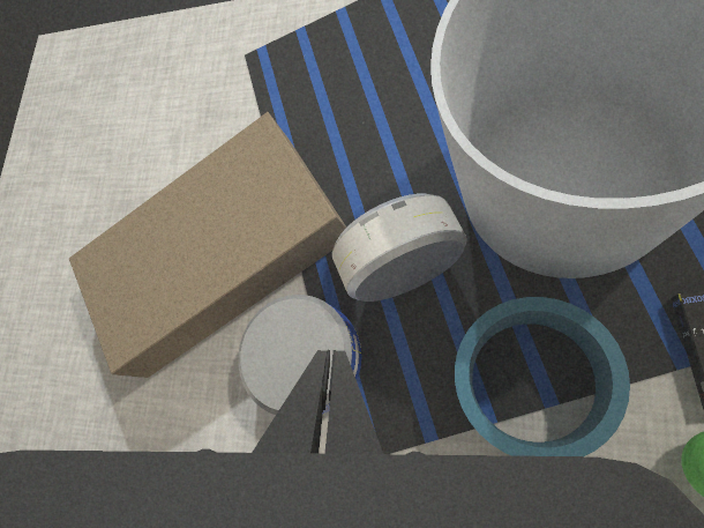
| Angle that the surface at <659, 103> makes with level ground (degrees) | 87 |
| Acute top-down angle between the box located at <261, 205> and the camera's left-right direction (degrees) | 31 |
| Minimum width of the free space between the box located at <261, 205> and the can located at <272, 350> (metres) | 0.020 |
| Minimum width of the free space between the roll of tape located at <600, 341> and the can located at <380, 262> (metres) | 0.044 |
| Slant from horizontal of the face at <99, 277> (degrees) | 0 |
